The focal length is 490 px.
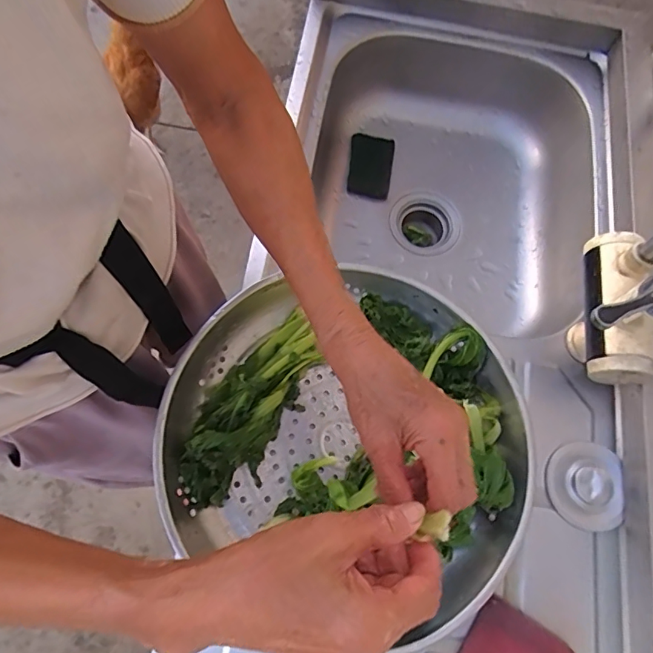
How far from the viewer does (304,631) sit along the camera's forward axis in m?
0.200

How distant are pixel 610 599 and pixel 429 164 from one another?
2.053ft

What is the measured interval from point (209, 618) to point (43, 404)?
258mm

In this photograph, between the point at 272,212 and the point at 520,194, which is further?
the point at 520,194

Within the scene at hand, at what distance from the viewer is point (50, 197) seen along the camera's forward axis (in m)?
0.257

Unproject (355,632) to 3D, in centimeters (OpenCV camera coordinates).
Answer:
(1.2, 12.4, 19.6)

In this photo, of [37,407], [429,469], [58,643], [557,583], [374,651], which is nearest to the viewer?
[374,651]

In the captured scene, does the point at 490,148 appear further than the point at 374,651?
Yes

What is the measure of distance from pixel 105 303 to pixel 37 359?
63 millimetres

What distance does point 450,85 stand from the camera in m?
0.751

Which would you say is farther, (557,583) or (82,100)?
(557,583)

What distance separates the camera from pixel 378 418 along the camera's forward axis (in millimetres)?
276

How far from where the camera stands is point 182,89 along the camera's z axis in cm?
32.8

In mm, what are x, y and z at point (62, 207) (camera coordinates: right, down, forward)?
(-145, -66, 268)

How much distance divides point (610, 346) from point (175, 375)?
0.409 meters

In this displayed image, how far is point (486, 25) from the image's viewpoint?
0.679m

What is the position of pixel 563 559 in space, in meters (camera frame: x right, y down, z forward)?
(0.230, 0.226, 0.472)

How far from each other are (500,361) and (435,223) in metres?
0.365

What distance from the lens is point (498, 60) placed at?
2.330 ft

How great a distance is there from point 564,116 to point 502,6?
172 mm

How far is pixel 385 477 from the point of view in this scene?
275 millimetres

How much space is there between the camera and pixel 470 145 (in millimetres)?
792

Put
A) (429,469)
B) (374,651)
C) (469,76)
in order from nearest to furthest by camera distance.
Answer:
(374,651) < (429,469) < (469,76)
